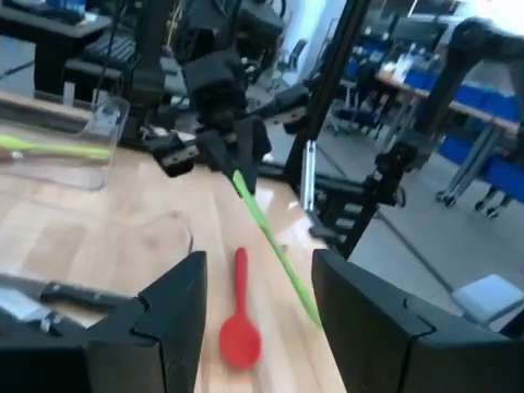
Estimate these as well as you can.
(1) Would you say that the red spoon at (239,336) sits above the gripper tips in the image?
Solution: no
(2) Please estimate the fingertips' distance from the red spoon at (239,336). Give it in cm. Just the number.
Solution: 25.3
